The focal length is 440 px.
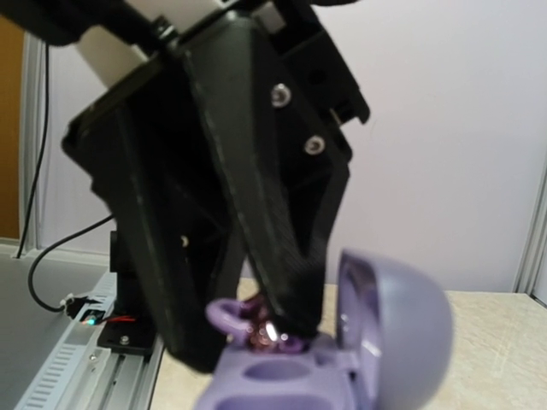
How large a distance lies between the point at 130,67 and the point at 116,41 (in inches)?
0.41

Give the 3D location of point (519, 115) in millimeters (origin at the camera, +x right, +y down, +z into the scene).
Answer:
(507, -182, 804)

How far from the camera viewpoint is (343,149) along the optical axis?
0.493ft

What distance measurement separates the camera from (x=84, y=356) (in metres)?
0.473

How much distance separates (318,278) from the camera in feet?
0.337

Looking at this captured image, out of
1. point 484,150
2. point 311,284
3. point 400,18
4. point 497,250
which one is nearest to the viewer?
point 311,284

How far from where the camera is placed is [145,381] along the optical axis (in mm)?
452

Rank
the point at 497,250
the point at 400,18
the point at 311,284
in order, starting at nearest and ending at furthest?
the point at 311,284, the point at 400,18, the point at 497,250

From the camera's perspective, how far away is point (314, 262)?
105 millimetres

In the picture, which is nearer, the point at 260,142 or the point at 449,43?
the point at 260,142

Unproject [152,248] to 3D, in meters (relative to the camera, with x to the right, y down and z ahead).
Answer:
(-0.027, 0.010, 0.099)

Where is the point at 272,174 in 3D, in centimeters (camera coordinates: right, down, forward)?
(0.1, -0.7, 10.1)

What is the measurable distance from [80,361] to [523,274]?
889mm

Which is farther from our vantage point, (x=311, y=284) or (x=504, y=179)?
(x=504, y=179)

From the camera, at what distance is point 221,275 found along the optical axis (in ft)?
0.423

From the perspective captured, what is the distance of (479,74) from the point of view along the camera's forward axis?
0.776m

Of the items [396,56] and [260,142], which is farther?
[396,56]

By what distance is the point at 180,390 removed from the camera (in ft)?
1.464

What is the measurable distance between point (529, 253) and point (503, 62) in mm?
413

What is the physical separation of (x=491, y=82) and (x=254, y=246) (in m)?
0.856

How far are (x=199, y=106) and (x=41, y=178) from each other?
757mm

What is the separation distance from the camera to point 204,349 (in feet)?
0.294

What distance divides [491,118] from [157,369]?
0.746m
